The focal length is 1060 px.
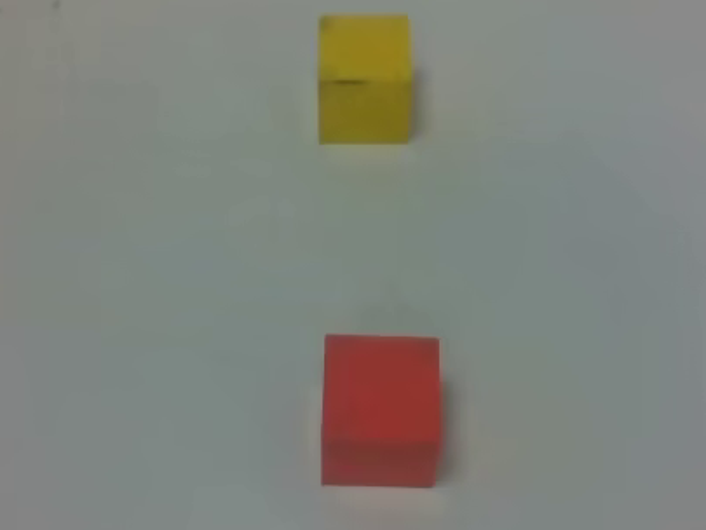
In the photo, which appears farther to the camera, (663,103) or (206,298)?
(663,103)

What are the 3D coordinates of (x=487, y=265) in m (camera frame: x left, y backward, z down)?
(-0.056, -0.442, 0.000)

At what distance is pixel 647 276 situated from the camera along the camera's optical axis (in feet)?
1.445

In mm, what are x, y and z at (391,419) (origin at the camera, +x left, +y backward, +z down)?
(-13, -354, 52)

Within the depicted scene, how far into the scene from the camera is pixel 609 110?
1.636ft

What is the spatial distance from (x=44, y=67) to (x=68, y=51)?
0.049 ft

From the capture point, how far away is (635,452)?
1.283 ft

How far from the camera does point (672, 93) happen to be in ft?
1.664

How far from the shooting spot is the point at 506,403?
1.317ft

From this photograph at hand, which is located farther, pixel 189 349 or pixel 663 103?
pixel 663 103

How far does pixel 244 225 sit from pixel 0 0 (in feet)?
0.627

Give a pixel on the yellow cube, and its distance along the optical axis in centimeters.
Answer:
[363, 79], 45.1 centimeters

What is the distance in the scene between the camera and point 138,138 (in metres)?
0.480

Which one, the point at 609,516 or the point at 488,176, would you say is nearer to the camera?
the point at 609,516

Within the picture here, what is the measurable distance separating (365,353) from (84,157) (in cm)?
17.9

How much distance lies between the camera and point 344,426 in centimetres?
35.2

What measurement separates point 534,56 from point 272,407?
0.230 m

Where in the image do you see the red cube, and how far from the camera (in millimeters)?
(380, 412), 355 millimeters

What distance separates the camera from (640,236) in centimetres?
45.3
